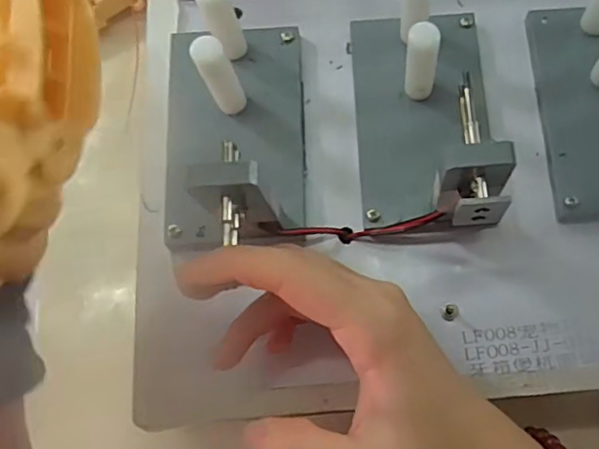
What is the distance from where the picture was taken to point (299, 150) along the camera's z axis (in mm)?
319

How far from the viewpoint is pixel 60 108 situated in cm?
21.2

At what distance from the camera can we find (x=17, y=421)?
25.4 centimetres

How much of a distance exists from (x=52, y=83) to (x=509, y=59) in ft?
0.752

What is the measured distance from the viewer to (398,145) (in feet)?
0.986

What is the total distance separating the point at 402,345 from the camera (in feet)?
0.705

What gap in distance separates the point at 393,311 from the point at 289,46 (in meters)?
0.174

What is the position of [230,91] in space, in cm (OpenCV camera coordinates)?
(-3.0, -6.5, 29.8)

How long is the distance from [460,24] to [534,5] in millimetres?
49

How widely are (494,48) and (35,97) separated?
9.33 inches

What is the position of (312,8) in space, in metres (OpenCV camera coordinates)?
(0.011, -0.125, 0.344)

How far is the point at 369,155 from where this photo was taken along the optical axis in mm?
304

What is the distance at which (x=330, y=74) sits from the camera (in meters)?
0.331

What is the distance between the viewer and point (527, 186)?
295 millimetres

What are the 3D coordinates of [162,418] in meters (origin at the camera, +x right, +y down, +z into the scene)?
(-0.062, 0.092, 0.296)

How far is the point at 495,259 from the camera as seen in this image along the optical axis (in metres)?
0.288
